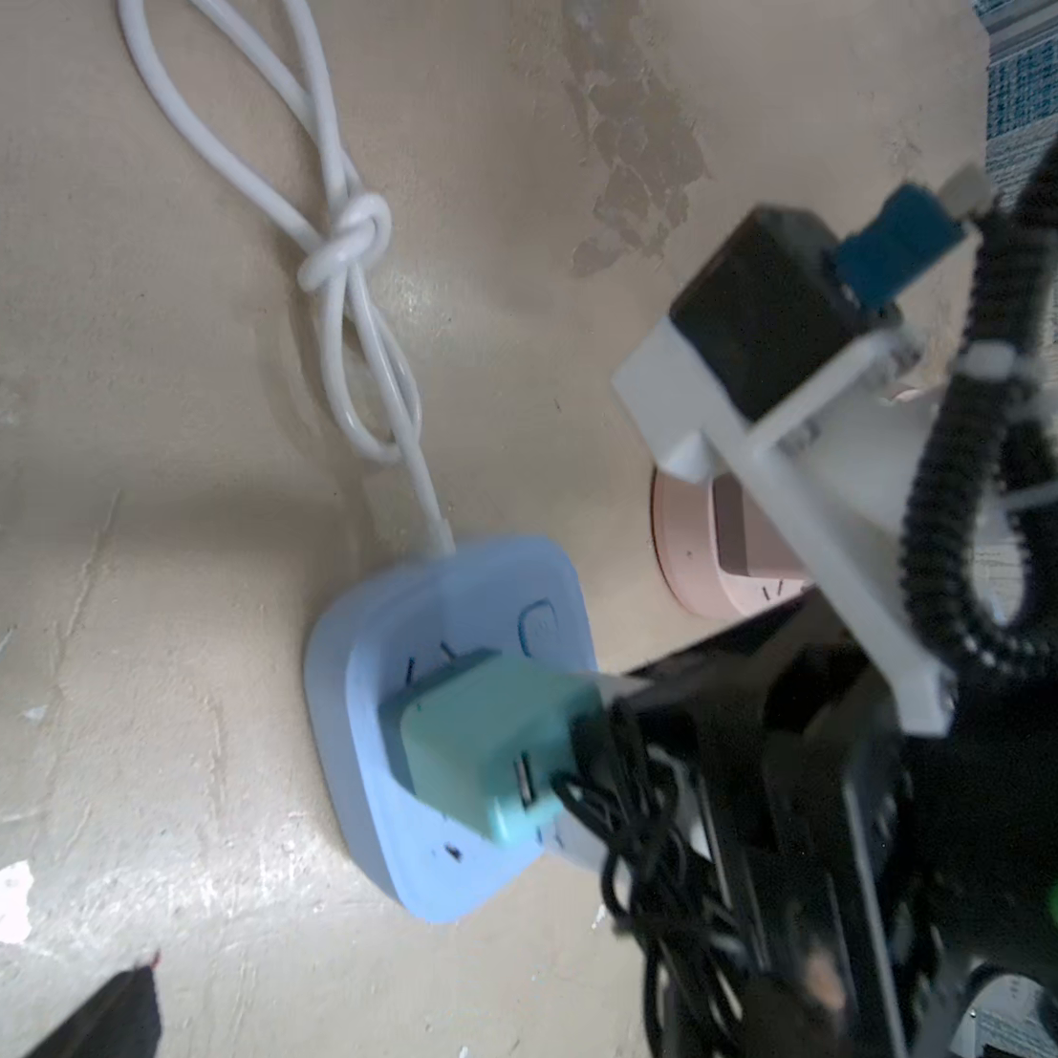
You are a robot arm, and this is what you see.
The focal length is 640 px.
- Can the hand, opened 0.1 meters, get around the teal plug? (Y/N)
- Y
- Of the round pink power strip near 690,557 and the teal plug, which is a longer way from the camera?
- From the camera's viewpoint, the farther of the round pink power strip near 690,557 and the teal plug is the round pink power strip.
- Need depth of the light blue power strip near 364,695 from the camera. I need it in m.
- The z-distance from the camera to the light blue power strip near 364,695 is 0.178 meters.
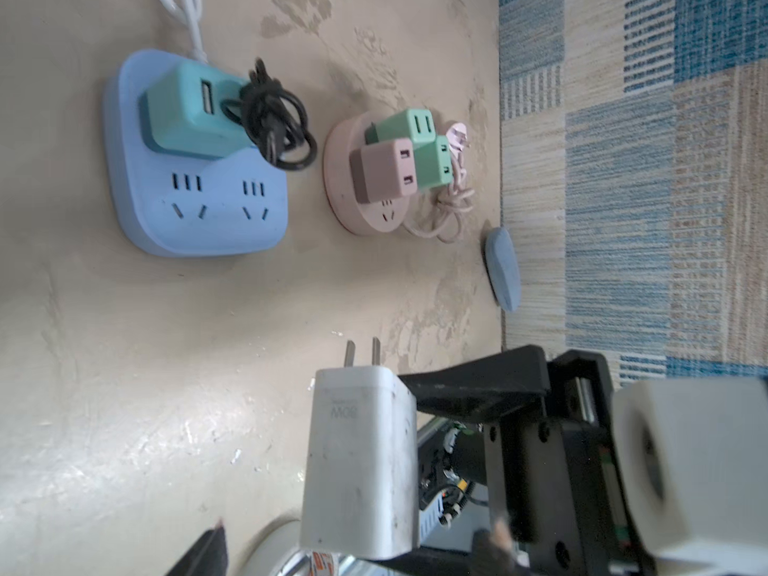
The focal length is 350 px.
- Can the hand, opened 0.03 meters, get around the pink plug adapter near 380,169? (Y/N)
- N
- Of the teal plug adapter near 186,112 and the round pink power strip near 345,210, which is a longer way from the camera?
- From the camera's viewpoint, the farther of the teal plug adapter near 186,112 and the round pink power strip near 345,210 is the round pink power strip.
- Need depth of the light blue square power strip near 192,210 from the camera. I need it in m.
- The z-distance from the camera to the light blue square power strip near 192,210 is 0.197 meters.
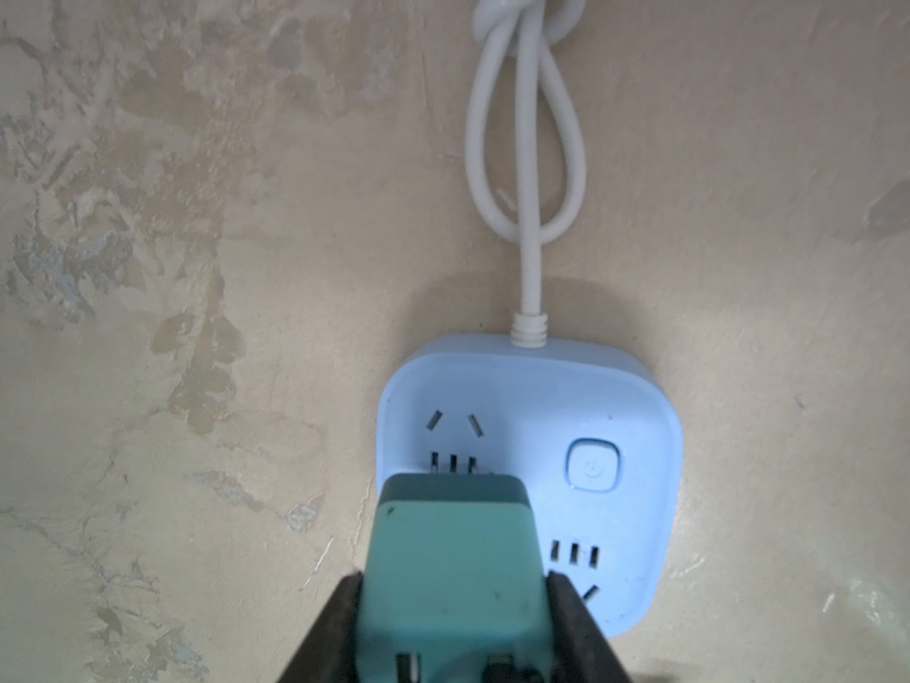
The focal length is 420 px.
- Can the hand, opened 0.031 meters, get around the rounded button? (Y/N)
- Y
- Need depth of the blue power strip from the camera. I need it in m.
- The z-distance from the camera to the blue power strip is 0.122 meters.
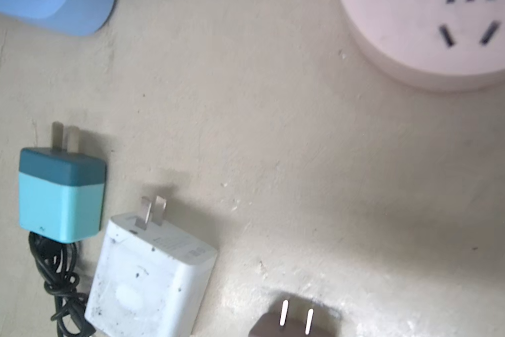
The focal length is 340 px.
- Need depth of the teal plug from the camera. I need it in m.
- The z-distance from the camera to the teal plug is 0.186 meters.
